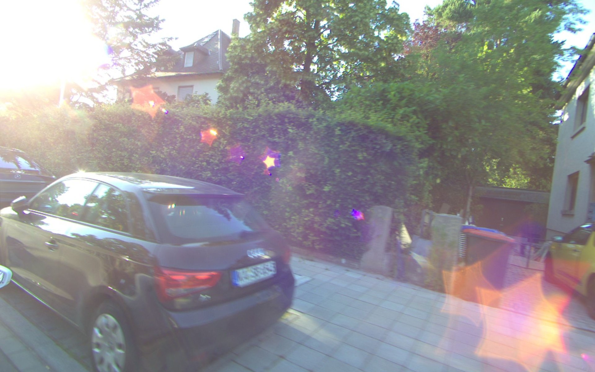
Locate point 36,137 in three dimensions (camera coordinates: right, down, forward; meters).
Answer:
(-10.86, -2.26, 12.64)

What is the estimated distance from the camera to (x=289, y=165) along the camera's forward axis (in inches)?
248

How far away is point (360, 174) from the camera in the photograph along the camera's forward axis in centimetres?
563

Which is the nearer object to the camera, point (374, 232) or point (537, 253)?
point (374, 232)

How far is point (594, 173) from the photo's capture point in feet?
31.6

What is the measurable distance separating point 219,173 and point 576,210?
1221 cm

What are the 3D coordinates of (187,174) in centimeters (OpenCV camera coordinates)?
(-292, -50, 799)

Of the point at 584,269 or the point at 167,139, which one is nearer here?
the point at 584,269

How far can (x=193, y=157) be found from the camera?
7.83 metres

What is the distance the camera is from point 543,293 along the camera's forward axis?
5724mm

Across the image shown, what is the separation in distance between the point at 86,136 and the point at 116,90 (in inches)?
251

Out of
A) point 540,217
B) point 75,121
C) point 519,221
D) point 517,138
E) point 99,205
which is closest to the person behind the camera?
point 99,205

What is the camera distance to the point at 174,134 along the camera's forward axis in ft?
27.2

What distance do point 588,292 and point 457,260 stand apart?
2126 millimetres

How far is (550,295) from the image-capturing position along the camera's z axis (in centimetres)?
567

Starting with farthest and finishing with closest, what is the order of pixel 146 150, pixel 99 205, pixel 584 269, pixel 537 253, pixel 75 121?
pixel 75 121 > pixel 537 253 > pixel 146 150 > pixel 584 269 > pixel 99 205

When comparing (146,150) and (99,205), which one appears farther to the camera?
(146,150)

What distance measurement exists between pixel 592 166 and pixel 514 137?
452 cm

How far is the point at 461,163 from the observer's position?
8.14 metres

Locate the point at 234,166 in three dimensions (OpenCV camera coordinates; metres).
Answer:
(-1.48, -0.60, 7.00)

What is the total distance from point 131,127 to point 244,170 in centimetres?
443

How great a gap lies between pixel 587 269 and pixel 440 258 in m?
2.33

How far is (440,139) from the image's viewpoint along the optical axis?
683 cm
